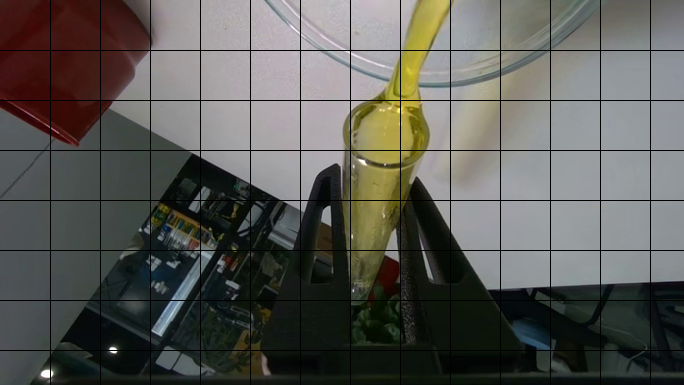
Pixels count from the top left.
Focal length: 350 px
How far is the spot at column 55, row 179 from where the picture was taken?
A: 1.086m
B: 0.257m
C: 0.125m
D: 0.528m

D: 0.528m

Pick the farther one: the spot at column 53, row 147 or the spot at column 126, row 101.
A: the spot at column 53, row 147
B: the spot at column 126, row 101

A: the spot at column 53, row 147

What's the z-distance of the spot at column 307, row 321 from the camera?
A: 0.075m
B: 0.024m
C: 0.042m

A: 0.075m

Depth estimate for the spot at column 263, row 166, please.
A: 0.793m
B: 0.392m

B: 0.392m

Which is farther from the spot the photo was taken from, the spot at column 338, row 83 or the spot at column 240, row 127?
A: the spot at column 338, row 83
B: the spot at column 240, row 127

B: the spot at column 240, row 127

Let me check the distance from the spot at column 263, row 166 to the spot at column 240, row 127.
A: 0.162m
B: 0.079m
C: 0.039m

B: 0.079m

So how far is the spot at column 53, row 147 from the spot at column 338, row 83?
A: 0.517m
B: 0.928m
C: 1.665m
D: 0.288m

A: 0.517m

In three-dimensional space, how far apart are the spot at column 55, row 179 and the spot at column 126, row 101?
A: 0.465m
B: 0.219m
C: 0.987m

B: 0.219m

